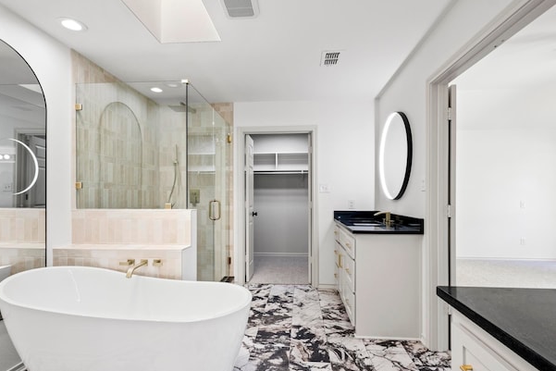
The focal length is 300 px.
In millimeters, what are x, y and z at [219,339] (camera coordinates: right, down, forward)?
(-312, 823, 1570)

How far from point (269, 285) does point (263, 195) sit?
2.20 meters

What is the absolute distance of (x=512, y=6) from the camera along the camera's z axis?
58.9 inches

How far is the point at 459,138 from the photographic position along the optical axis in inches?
191

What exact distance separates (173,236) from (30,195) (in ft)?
3.44

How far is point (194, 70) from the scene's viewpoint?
300 cm

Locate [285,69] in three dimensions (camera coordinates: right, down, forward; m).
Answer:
(0.07, -1.14, 2.95)

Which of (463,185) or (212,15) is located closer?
(212,15)

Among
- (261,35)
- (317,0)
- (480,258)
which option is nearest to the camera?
(317,0)

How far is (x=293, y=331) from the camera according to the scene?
2573mm

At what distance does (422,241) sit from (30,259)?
301 cm

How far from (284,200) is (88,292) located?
3.91m

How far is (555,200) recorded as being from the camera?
12.9 feet

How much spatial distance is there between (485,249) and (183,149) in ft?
15.7

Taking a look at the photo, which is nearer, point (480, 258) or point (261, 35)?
point (261, 35)

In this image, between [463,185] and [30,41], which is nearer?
[30,41]

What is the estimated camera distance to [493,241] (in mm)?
4657

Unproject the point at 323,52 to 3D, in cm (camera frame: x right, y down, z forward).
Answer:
(39, -116, 261)

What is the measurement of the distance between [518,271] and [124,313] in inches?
182

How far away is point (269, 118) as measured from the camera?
390cm

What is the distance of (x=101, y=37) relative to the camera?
235cm

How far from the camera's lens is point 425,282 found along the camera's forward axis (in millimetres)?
2378

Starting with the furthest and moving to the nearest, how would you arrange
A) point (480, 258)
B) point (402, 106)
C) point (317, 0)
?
point (480, 258)
point (402, 106)
point (317, 0)
